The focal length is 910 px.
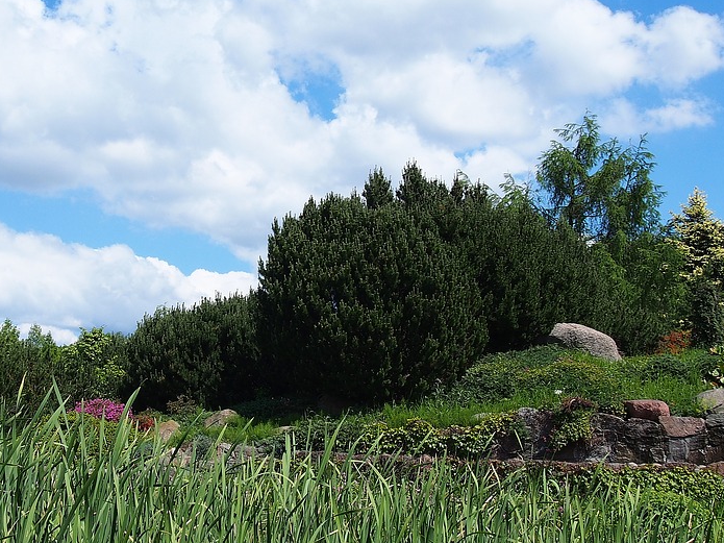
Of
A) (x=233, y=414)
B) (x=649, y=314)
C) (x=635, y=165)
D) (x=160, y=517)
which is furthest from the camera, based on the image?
(x=635, y=165)

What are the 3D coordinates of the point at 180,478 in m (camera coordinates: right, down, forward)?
(-0.57, 0.66, 2.81)

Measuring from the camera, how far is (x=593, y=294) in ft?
58.6

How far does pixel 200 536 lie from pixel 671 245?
27530 mm

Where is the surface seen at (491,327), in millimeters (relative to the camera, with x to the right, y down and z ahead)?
(2220, 991, 16196)

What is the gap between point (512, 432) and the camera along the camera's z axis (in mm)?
11162

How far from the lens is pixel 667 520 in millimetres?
4956

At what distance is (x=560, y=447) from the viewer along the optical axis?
11.2m

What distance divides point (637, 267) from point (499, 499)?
2447 centimetres

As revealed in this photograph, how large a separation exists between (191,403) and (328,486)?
12.4 meters

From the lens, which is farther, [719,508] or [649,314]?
[649,314]

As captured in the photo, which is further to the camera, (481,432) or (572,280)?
(572,280)

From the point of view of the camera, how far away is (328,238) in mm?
14784

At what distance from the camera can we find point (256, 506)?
259 centimetres

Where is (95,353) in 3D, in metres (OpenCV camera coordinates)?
(-4.87, 1.50, 16.11)

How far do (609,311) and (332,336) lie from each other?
6.73 meters

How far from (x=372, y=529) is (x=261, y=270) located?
12.5m

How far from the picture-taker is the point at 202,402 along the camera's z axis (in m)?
15.4

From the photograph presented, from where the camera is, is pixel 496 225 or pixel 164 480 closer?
pixel 164 480

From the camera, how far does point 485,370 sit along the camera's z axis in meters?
14.1

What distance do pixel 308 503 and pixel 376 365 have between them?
1090 cm

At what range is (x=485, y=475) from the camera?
345 cm

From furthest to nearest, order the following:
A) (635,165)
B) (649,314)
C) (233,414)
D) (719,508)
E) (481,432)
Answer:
1. (635,165)
2. (649,314)
3. (233,414)
4. (481,432)
5. (719,508)
